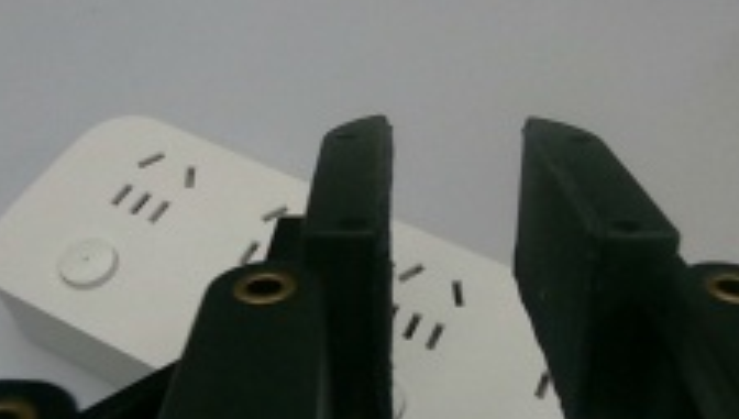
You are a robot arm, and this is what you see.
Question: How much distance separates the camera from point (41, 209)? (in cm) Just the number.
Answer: 20.5

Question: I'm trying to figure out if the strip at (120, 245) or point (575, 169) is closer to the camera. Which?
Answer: point (575, 169)

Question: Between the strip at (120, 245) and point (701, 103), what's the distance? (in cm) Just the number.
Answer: 22.0

